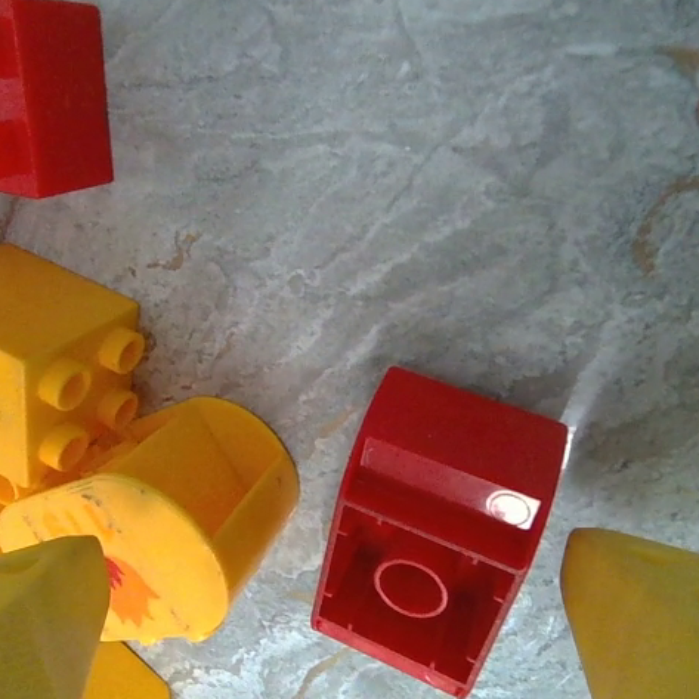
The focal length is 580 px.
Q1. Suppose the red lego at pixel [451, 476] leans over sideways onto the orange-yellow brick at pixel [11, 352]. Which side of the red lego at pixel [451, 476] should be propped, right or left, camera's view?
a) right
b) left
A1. b

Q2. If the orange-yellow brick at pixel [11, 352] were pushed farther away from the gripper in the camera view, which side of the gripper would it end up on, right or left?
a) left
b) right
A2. a

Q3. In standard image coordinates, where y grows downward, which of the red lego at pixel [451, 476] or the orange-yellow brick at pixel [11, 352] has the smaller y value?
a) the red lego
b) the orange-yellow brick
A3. b

